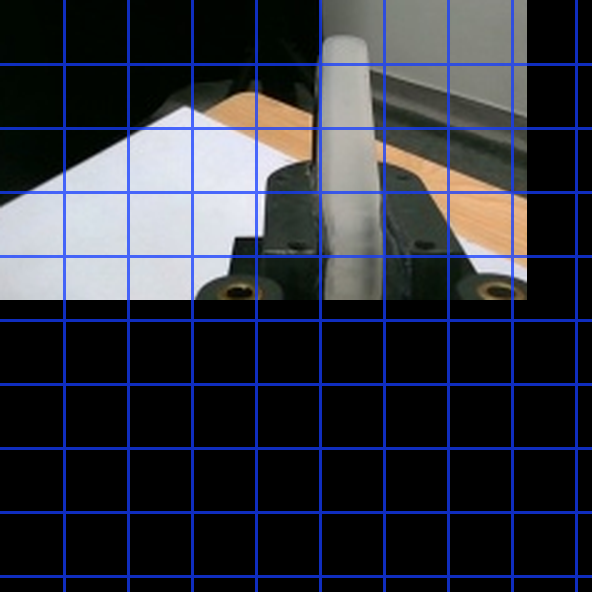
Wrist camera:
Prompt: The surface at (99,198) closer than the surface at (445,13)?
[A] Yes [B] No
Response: [A] Yes

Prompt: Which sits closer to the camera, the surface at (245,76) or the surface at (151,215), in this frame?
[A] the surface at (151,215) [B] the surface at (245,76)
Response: [A] the surface at (151,215)

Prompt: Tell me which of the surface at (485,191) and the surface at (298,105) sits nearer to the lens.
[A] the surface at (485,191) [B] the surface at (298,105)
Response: [A] the surface at (485,191)

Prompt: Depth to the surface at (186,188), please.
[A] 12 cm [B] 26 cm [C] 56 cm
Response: [C] 56 cm

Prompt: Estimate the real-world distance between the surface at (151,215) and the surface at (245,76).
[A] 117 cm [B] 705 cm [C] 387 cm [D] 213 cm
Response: [A] 117 cm

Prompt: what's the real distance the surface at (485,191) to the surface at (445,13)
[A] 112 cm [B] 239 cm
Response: [A] 112 cm

